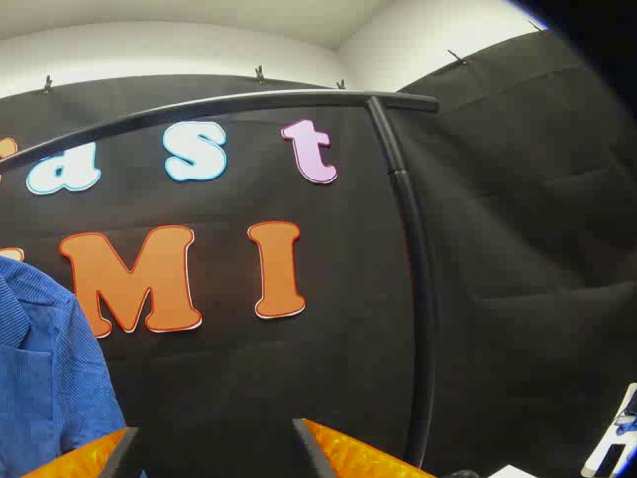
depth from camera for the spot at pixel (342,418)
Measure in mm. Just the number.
919
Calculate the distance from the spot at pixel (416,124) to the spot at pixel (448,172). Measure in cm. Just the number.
22.8
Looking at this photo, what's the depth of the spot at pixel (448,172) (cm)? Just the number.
101.8
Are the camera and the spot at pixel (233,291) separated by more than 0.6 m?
yep
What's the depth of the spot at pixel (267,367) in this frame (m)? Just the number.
0.843
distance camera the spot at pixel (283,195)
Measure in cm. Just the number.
97.9
